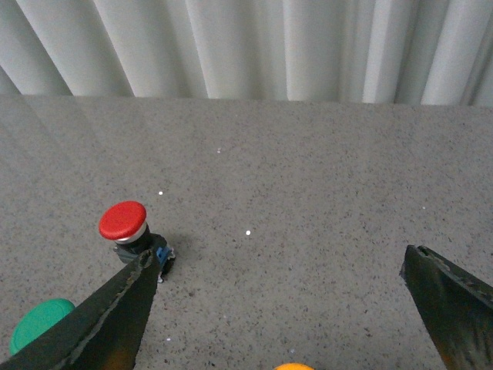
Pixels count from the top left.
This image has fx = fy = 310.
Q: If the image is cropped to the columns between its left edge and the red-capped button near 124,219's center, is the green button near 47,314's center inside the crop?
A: Yes
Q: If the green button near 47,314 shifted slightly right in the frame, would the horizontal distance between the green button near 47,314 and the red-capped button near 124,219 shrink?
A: Yes
